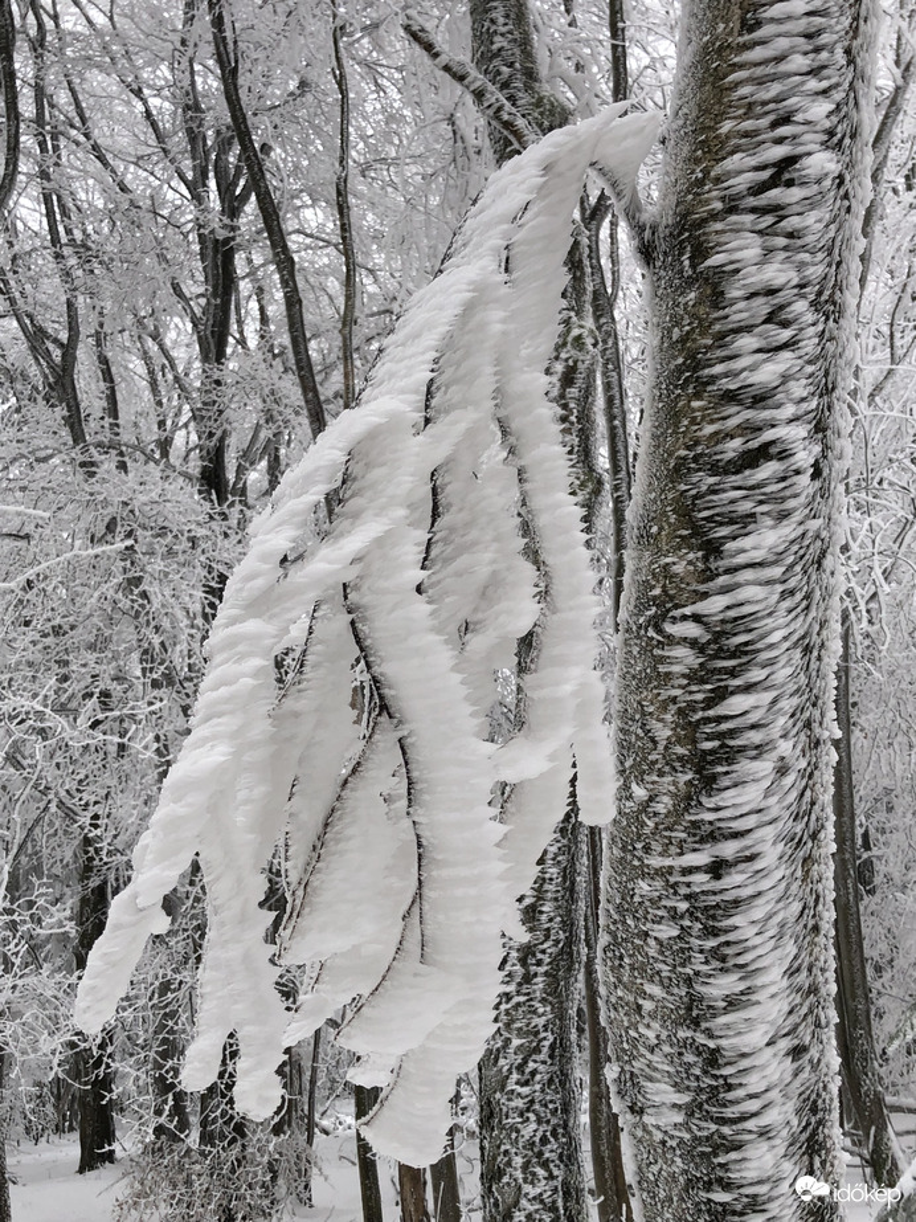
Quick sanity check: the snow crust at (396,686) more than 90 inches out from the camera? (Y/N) N.
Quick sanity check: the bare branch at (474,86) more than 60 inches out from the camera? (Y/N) Y.
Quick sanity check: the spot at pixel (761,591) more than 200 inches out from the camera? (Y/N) N.
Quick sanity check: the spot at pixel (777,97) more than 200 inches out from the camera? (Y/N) N.
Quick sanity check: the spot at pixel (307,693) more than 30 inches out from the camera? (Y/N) Y.
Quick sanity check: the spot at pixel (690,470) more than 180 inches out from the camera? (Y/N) N.
